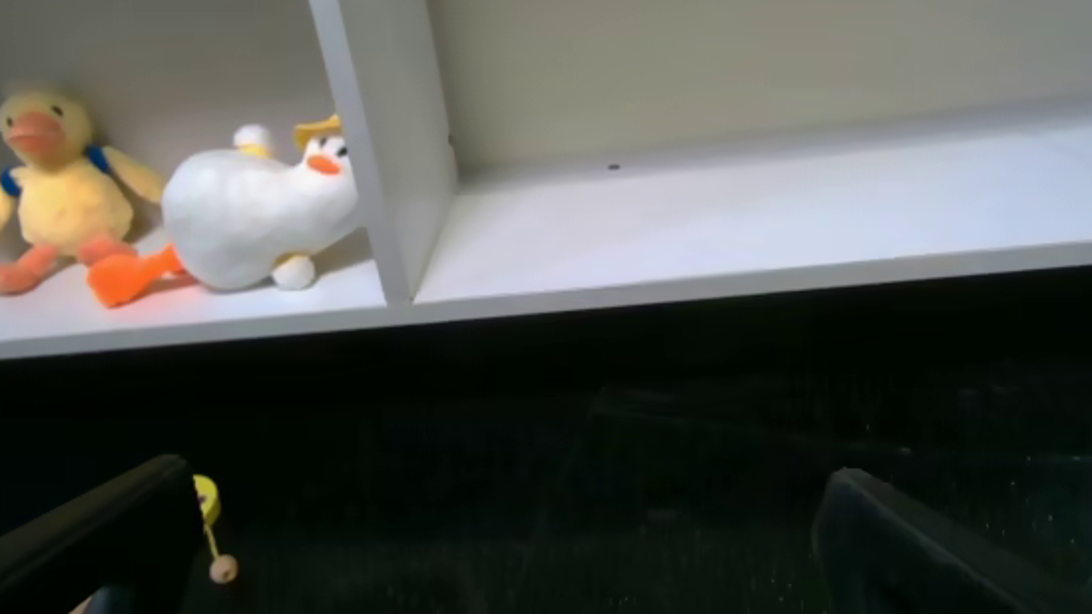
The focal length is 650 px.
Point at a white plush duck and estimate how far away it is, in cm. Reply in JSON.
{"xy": [258, 210], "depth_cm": 33.0}
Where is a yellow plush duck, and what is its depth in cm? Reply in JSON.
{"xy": [58, 190], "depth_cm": 41.4}
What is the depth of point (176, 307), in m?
0.350
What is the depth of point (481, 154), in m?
0.465
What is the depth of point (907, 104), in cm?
42.9
